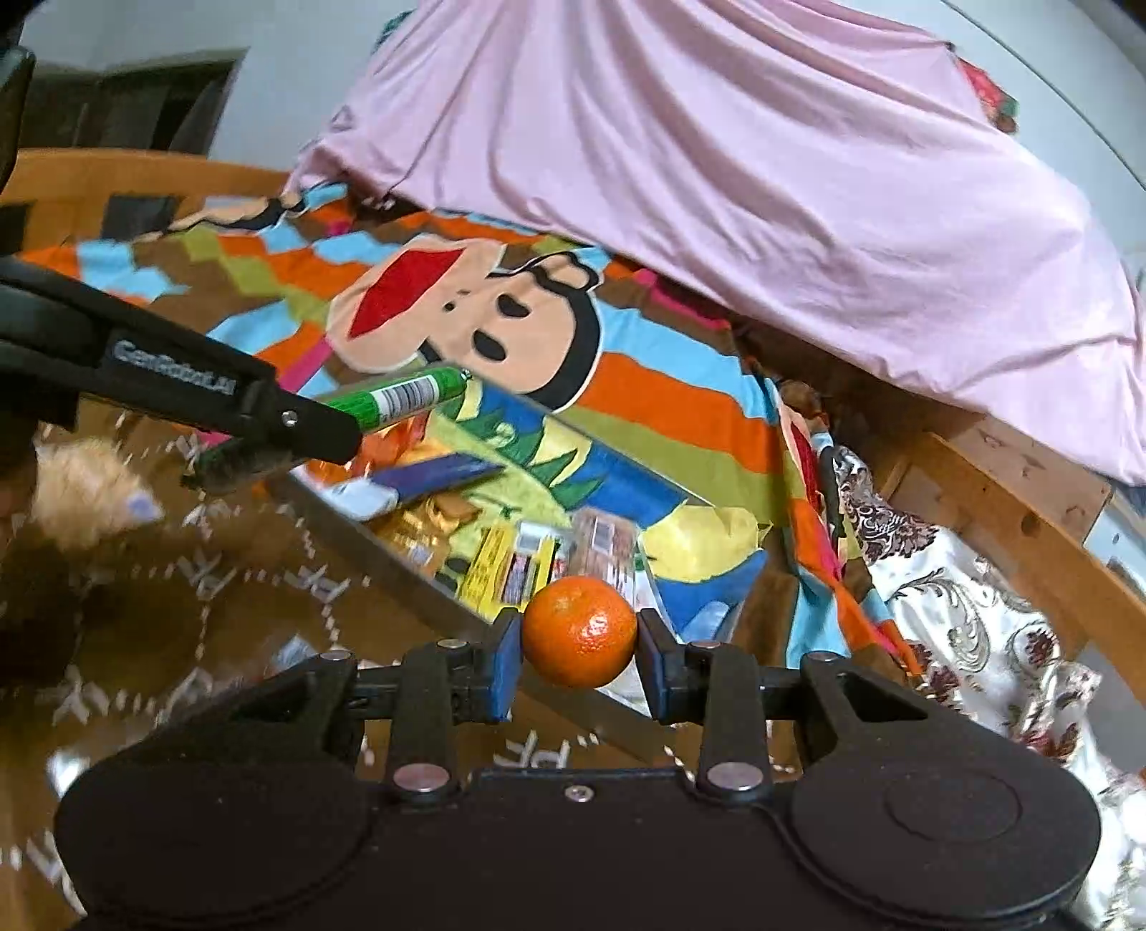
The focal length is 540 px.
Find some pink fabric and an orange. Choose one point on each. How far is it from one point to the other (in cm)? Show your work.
Pink fabric: pixel (806, 162), depth ~ 60.8 cm
Orange: pixel (579, 628), depth ~ 12.6 cm
Difference in the image plane ~ 59.8 cm
Depth difference = 60.8 - 12.6 = 48.2 cm
Straight-line distance = sqrt(difference in the image plane**2 + depth difference**2) = sqrt(59.8**2 + 48.2**2) = 76.8 cm
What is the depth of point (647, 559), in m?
0.385
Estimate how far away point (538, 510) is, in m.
0.419
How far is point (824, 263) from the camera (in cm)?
61.7
